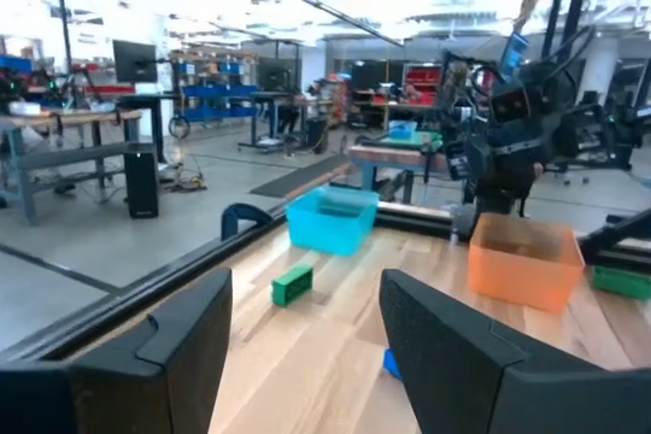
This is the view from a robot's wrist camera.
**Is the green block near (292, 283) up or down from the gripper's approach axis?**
Down.

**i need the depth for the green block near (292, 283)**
49.7 cm.

